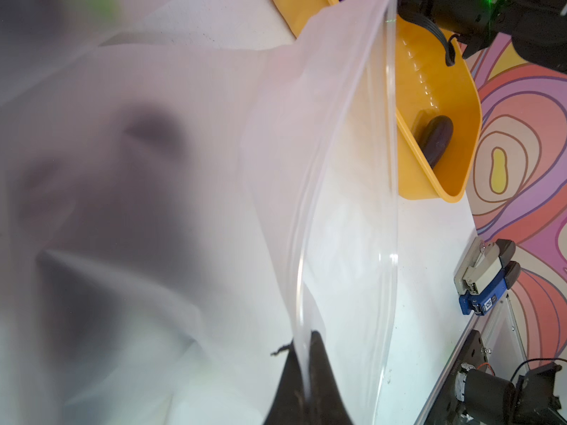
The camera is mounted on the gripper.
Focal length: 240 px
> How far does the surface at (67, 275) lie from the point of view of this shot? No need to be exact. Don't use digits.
Six inches.
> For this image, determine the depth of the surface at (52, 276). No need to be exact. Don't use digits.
Six inches.
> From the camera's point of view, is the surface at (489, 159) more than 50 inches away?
No.
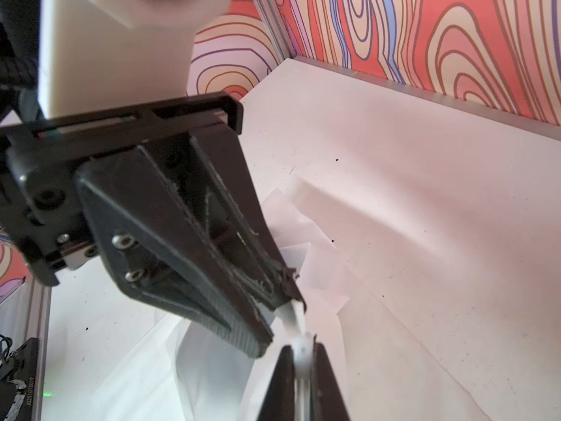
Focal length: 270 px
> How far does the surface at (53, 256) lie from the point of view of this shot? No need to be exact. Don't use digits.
Five inches.
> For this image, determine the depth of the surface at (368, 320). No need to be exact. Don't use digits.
Ten inches.
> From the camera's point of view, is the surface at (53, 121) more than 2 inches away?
Yes.
